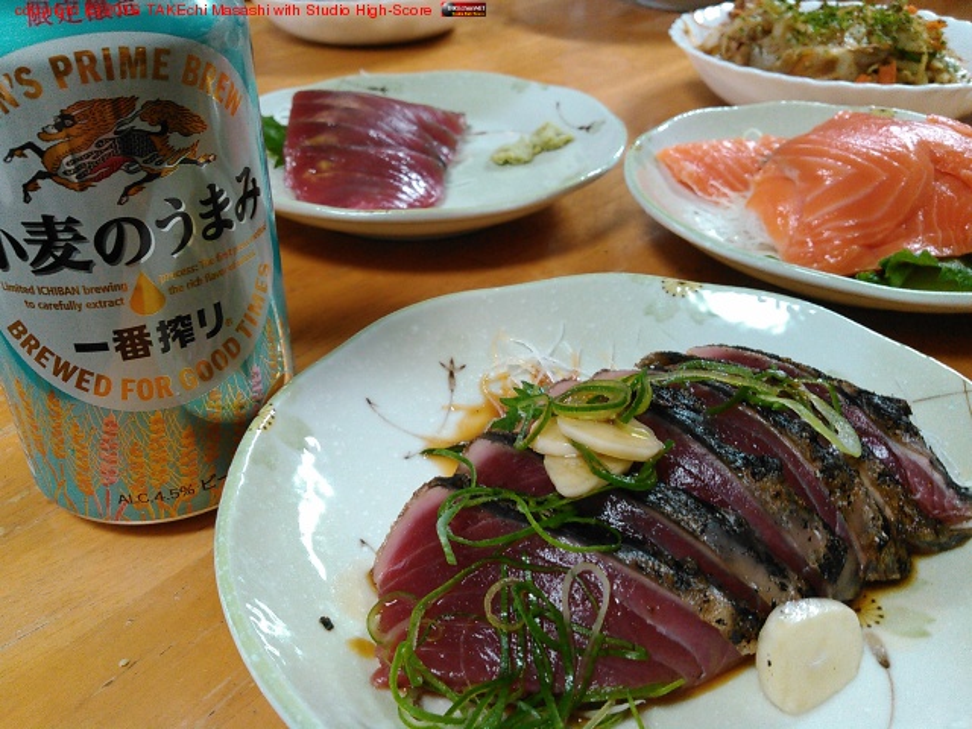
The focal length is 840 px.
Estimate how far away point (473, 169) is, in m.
0.35
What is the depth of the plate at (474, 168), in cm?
36.5
